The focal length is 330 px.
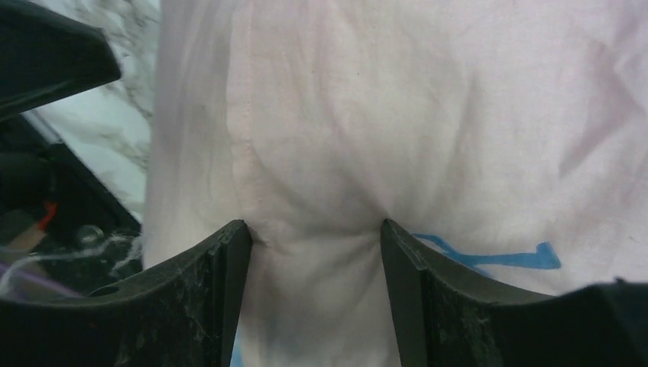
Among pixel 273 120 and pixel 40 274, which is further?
pixel 40 274

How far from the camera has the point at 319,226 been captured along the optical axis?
5.58 inches

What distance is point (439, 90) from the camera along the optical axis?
0.468 ft

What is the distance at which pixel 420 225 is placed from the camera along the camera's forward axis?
14.5cm

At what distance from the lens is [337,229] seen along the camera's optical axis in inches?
5.63

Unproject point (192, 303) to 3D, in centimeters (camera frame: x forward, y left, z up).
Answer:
(8.7, 3.5, -3.1)

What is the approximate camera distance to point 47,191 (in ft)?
1.142

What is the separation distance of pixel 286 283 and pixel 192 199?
0.064 metres

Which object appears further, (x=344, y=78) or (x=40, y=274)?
(x=40, y=274)

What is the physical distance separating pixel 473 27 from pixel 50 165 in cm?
41.4

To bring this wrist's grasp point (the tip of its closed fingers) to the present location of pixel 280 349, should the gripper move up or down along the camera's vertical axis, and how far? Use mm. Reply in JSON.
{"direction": "down", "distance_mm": 55}

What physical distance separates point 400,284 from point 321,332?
0.174 feet

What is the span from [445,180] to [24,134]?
42.8 centimetres

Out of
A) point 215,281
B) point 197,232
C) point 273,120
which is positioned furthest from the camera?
point 197,232

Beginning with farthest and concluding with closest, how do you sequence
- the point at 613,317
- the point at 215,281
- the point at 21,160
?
the point at 21,160 > the point at 215,281 > the point at 613,317

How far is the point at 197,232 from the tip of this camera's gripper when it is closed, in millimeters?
58

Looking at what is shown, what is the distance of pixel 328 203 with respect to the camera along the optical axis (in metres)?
0.140

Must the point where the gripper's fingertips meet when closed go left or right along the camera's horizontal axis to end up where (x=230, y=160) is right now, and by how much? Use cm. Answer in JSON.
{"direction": "left", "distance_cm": 3.7}

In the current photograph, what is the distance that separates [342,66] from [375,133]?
32mm

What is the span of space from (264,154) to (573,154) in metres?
0.130

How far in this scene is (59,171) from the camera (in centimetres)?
35.0

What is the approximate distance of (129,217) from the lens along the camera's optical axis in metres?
0.355

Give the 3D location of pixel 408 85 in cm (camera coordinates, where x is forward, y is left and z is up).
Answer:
(14.3, -3.6, 4.3)

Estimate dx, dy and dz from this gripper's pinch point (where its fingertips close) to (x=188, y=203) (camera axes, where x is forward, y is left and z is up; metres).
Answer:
(0.016, 0.064, 0.010)

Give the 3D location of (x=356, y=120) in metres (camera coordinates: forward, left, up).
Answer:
(0.139, -0.013, 0.027)

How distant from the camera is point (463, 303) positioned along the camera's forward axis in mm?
60

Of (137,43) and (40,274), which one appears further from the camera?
(40,274)
